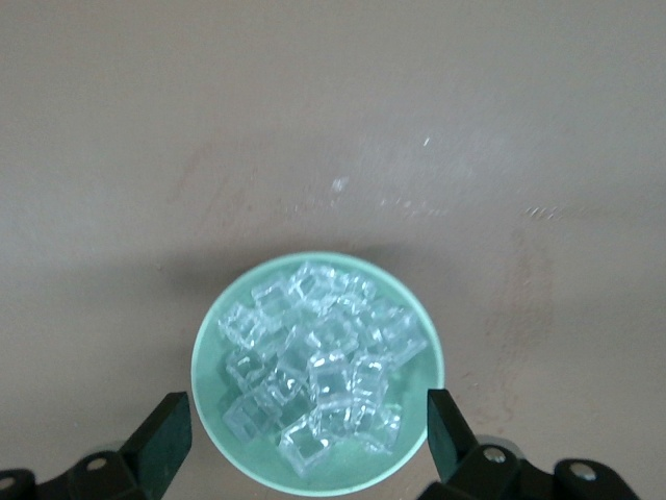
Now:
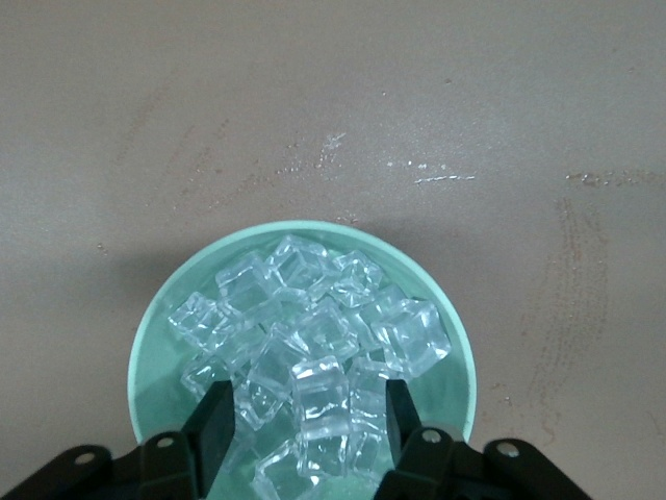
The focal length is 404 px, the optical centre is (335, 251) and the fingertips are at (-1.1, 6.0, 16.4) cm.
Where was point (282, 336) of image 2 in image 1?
[301, 336]
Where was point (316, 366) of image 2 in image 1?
[327, 357]
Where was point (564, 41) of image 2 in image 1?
[515, 110]
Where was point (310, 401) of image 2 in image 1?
[323, 381]
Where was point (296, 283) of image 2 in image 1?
[312, 297]
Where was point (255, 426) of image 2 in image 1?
[281, 402]
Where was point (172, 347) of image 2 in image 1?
[219, 344]
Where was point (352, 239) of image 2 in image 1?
[353, 264]
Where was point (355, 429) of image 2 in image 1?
[356, 405]
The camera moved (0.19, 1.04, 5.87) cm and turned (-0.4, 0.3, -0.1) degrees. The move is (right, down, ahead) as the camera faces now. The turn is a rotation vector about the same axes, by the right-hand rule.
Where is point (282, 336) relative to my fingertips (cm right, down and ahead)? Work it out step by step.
Same point in image 1: (301, 336)
Lens distortion: small
Without the rotation = (301, 336) rotated by (0.4, -0.3, 0.1) degrees = (299, 333)
Shift in x = 299 - 282 = 17 px
Pixels from centre = 299 - 335 = -36 px
Depth = (focal length * move right - pixels from centre * move ahead) / shift = (404 * 0.19 - (-36) * 5.87) / 17 = (76.76 - (-211.32)) / 17 = 288.08 / 17 = 16.9 cm
Right of the camera = (x - centre x) * depth / focal length = (282 - 335) * 16.9 / 404 = -2.2 cm
Down from the camera = (y - centre y) * depth / focal length = (336 - 251) * 16.9 / 404 = 3.6 cm
From the fingertips = (right, down, depth) - fingertips = (-2.2, 3.6, 16.9) - (-1.1, 6.0, 16.4) = (-1.1, -2.4, 0.5) cm
Would the fingertips close on that exact spot? no
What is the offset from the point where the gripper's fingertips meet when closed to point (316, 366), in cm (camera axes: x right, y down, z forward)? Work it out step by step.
Same point in image 1: (327, 357)
Lens distortion: small, but there's too little parallax to triangulate reliably
Depth by eye ~ 16.8 cm
Right of the camera = (x - centre x) * depth / focal length = (316 - 335) * 16.8 / 404 = -0.8 cm
Down from the camera = (y - centre y) * depth / focal length = (366 - 251) * 16.8 / 404 = 4.8 cm
From the fingertips = (right, down, depth) - fingertips = (-0.8, 4.8, 16.8) - (-1.1, 6.0, 16.4) = (0.3, -1.2, 0.4) cm
Would the fingertips close on that exact spot? maybe
